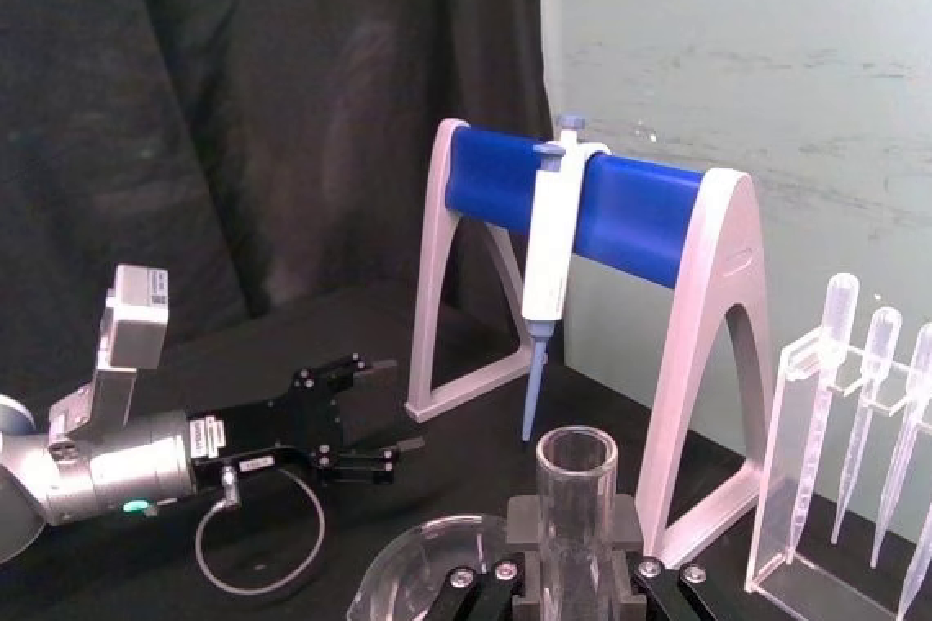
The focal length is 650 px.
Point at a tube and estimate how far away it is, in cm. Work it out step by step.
Pixel: (576, 453)
Endpoints: (540, 536), (610, 536)
Size in pixels = 610 − 540 = 70 px
True size ≈ 1.5 cm
Distance = focal length × true size ÷ size in pixels = 650 × 1.5 ÷ 70 = 13.9 cm
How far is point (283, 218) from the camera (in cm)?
83.4
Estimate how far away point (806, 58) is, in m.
0.684
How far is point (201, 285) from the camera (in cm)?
79.9
